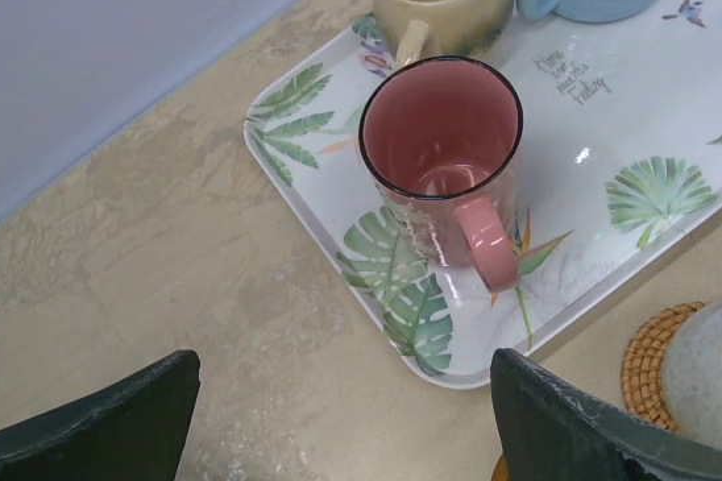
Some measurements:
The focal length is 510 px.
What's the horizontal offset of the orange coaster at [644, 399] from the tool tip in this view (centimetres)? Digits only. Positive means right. 17.8
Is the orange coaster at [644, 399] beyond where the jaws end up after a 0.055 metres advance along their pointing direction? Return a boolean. True
